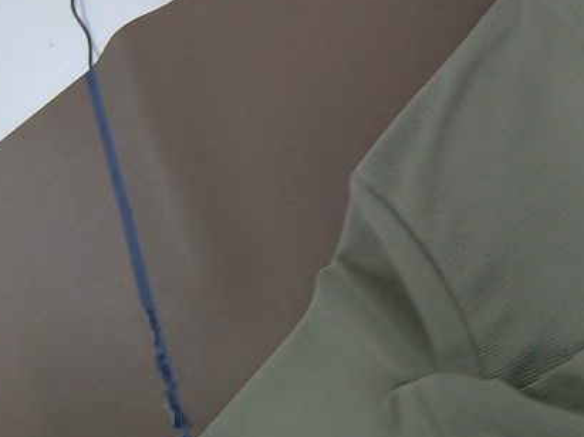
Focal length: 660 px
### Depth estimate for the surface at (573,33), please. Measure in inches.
12.6 in

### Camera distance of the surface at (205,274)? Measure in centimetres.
42.6 cm

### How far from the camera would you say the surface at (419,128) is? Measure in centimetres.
35.8 cm

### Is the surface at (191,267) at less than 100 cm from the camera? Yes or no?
yes

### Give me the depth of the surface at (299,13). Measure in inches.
16.5 in

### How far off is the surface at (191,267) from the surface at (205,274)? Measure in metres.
0.013 m

